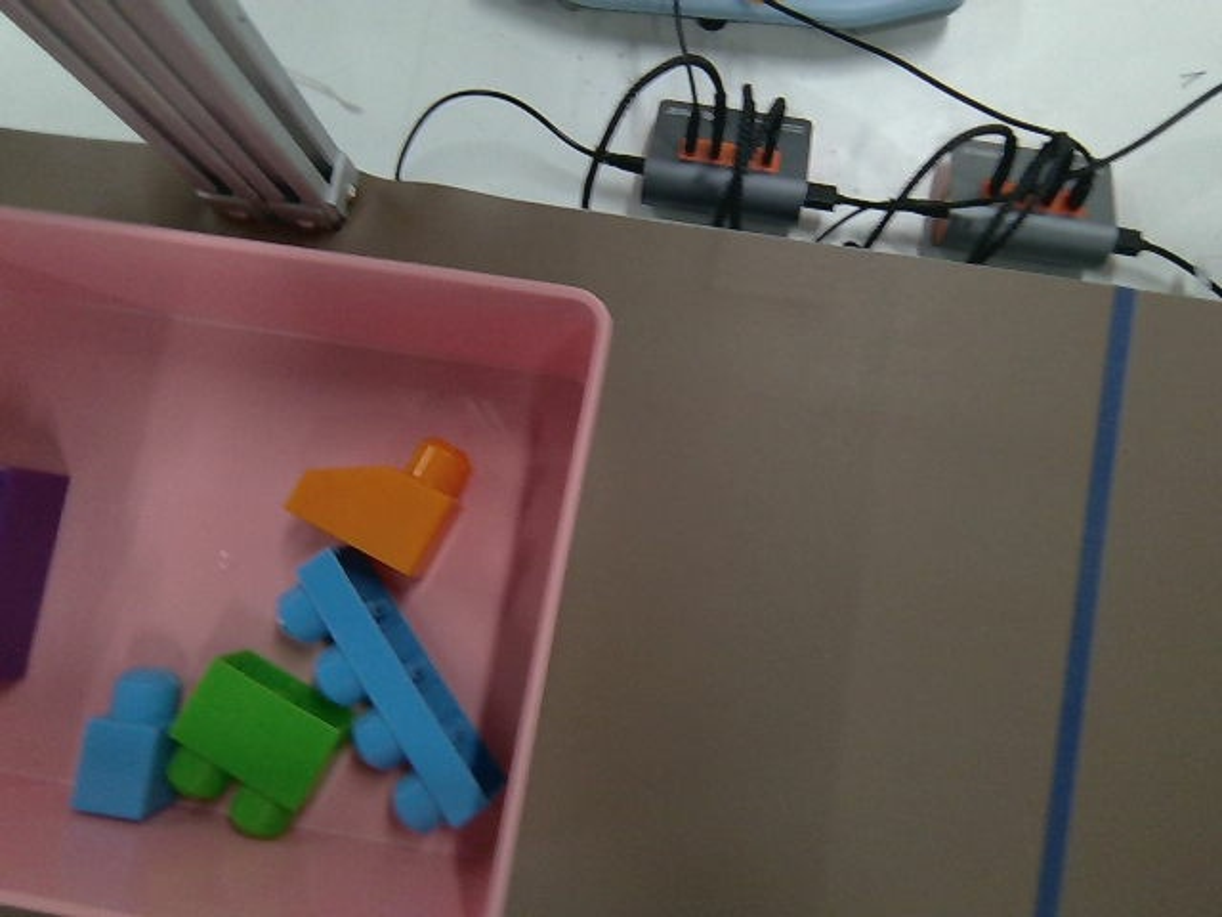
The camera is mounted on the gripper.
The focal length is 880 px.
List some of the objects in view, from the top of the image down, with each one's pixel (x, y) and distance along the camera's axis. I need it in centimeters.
pink plastic bin: [182, 384]; 41.8 cm
purple toy block: [31, 501]; 38.8 cm
orange toy block: [396, 516]; 37.8 cm
blue toy block: [375, 656]; 37.3 cm
green toy block: [251, 723]; 37.0 cm
light blue plastic object: [121, 772]; 36.9 cm

